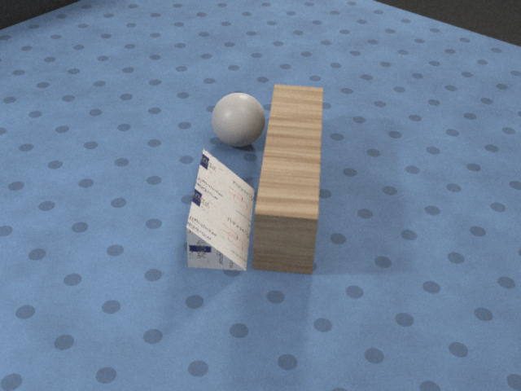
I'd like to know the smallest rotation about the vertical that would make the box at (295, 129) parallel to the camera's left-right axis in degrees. roughly 85 degrees
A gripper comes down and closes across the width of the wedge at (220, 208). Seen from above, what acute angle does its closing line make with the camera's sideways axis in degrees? roughly 2 degrees
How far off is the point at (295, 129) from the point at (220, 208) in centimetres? roughly 10.7 centimeters
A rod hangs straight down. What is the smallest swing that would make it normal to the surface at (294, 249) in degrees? roughly 90 degrees
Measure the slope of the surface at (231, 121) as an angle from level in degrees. roughly 64 degrees
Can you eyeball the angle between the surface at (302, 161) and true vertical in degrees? roughly 90 degrees
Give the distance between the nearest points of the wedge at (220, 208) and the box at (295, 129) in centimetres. roughly 0.5 centimeters
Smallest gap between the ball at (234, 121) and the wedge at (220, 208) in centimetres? roughly 5.4 centimeters
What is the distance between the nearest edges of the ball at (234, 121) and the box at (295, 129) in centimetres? roughly 0.7 centimeters
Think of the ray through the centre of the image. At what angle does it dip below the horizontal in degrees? roughly 38 degrees
